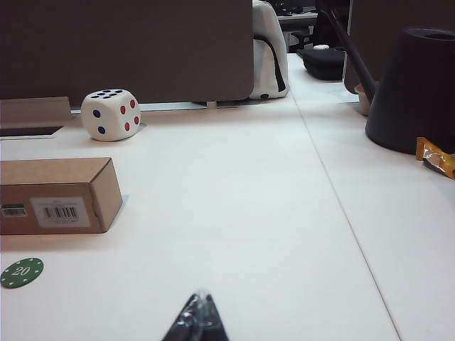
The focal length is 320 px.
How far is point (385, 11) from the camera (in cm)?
62.9
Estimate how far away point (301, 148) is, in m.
0.55
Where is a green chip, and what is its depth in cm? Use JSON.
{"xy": [21, 271], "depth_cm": 32.4}
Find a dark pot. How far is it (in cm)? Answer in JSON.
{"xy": [412, 85], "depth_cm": 48.0}
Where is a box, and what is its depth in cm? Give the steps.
Location: (57, 195)
Opposite edges: (59, 158), (61, 233)
Apparent span = sqrt((61 - 59)^2 + (233 - 158)^2) = 75 px
Actual span: about 9.0 cm
Depth = focal length * actual span / apparent span = 320 * 9.0 / 75 = 38.4 cm
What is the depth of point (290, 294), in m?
0.28
